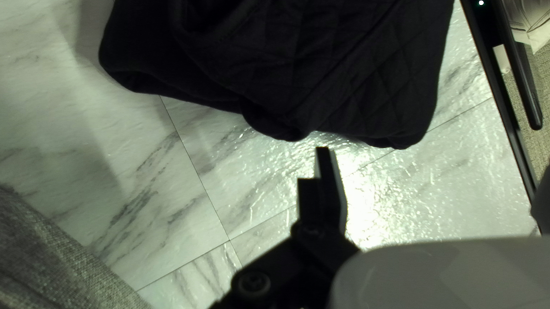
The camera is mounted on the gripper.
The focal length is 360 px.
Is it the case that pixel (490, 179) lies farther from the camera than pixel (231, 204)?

Yes

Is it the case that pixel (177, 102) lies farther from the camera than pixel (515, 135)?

No

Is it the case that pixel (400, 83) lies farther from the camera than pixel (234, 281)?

Yes

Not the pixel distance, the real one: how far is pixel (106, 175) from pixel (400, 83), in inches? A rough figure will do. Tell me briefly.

Around 8 inches, point to point.

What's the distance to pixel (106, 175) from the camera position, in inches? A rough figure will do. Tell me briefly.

It's roughly 10 inches from the lens.

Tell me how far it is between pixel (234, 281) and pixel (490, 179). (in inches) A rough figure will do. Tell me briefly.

Best guess: 14 inches.

